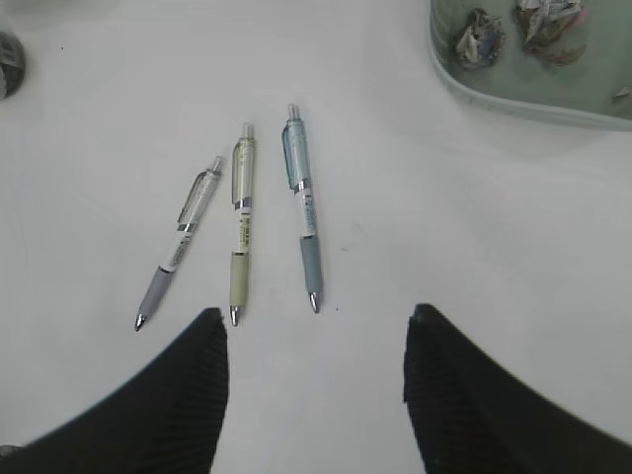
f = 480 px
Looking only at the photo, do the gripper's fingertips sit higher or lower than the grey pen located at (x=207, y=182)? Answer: In the photo, the gripper's fingertips appear lower than the grey pen located at (x=207, y=182).
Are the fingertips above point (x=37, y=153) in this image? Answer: No.
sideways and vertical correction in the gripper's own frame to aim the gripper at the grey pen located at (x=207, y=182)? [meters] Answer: It's 0.073m left and 0.050m down.
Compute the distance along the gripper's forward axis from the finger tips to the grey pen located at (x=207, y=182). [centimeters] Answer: Close to 23.8cm.
